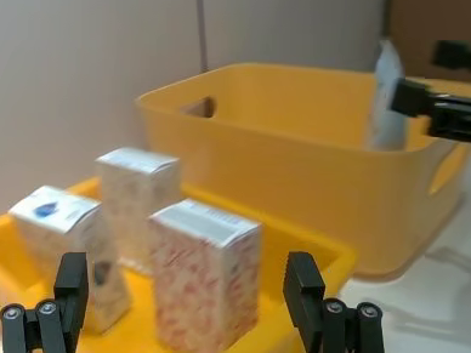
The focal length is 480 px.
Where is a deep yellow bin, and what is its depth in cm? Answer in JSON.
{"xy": [271, 136], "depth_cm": 38.8}
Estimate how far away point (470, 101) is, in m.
0.25
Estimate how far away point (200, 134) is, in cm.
45.3
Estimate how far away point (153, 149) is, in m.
0.53
